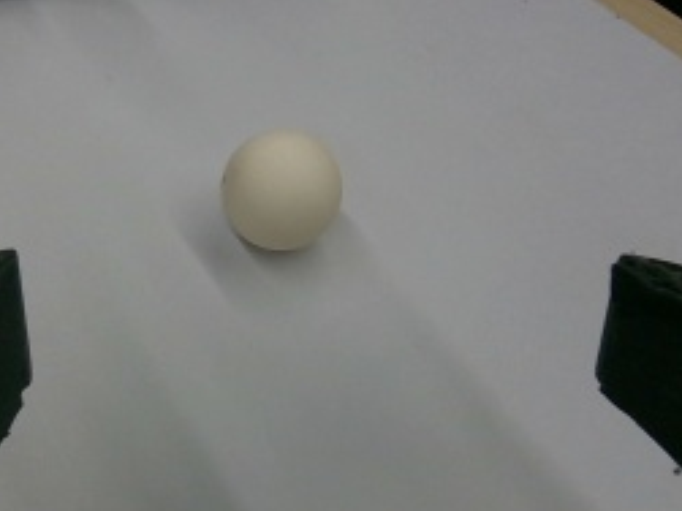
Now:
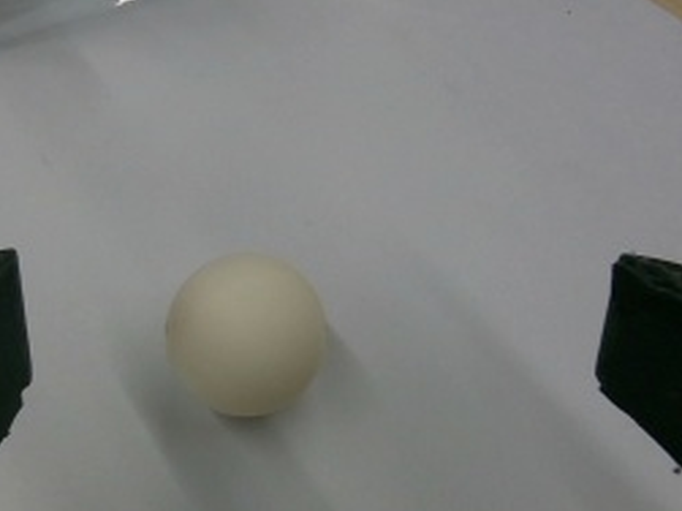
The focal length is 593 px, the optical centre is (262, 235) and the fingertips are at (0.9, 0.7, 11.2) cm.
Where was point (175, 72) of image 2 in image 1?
[209, 20]
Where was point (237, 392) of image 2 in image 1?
[270, 225]
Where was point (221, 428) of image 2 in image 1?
[251, 260]
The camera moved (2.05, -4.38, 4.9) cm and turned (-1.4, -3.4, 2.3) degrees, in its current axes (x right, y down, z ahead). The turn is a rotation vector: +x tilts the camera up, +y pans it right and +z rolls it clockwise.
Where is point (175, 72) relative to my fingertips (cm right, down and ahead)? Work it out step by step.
In image 1: (209, 20)
Lens distortion: small
Corrected for the turn = (209, 20) rotated by (1.4, 3.4, -2.3) degrees = (235, 6)
Disparity in y = 6 - 72 = -66 px
Pixels from centre = 6 - 235 = -229 px
Depth = (focal length * move down - pixels from centre * move ahead) / disparity = (593 * (-4.38) - (-229) * 4.9) / (-66) = (-2597.34 - (-1122.1)) / (-66) = -1475.24 / (-66) = 22.4 cm
Right of the camera = (x - centre x) * depth / focal length = (175 - 262) * 22.4 / 593 = -3.3 cm
Down from the camera = (y - centre y) * depth / focal length = (72 - 235) * 22.4 / 593 = -6.2 cm
Offset = (right, down, depth) - fingertips = (-3.3, -6.2, 22.4) - (0.9, 0.7, 11.2) = (-4.2, -6.9, 11.2) cm
Is that point where the fingertips would close? no
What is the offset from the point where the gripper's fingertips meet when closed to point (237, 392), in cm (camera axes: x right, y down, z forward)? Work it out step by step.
In image 1: (270, 225)
Lens distortion: small
Corrected for the turn = (270, 225) rotated by (1.4, 3.4, -2.3) degrees = (305, 209)
Disparity in y = 209 - 392 = -183 px
Pixels from centre = 209 - 235 = -26 px
Depth = (focal length * move down - pixels from centre * move ahead) / disparity = (593 * (-4.38) - (-26) * 4.9) / (-183) = (-2597.34 - (-127.4)) / (-183) = -2469.94 / (-183) = 13.5 cm
Right of the camera = (x - centre x) * depth / focal length = (237 - 262) * 13.5 / 593 = -0.6 cm
Down from the camera = (y - centre y) * depth / focal length = (392 - 235) * 13.5 / 593 = 3.6 cm
Offset = (right, down, depth) - fingertips = (-0.6, 3.6, 13.5) - (0.9, 0.7, 11.2) = (-1.5, 2.9, 2.3) cm
Is that point where the fingertips would close? no
